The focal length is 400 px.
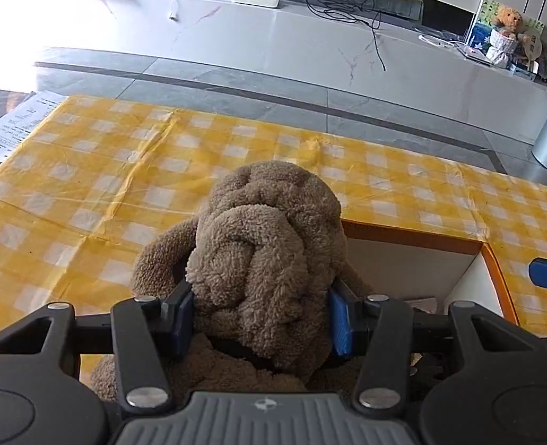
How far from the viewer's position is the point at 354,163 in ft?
1.696

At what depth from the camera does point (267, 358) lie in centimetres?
12.1

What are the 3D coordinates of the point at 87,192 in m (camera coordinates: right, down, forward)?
(-0.202, -0.030, 0.397)

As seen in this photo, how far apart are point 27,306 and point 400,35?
1650 mm

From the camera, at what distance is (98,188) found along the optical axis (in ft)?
1.329

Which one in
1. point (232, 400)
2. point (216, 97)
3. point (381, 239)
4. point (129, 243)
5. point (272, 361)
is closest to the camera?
point (232, 400)

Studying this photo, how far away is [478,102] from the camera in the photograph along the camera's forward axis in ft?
5.130

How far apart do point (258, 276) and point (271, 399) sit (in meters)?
0.054

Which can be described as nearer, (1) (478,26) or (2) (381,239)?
(2) (381,239)

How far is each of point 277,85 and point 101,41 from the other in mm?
848

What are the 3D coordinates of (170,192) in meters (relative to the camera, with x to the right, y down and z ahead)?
(-0.112, -0.032, 0.418)

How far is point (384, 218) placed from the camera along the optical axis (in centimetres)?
43.5

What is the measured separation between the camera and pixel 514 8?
1434 mm

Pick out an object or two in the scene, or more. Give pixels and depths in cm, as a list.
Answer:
- brown plush toy (268,248): 12.0 cm
- long white cabinet (263,29): 147.9 cm
- desk (136,173): 43.1 cm

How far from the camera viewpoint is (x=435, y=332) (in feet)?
0.311

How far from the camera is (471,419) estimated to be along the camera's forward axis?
0.183 ft

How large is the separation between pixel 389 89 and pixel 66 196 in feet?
4.928

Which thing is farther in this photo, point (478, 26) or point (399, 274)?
point (478, 26)
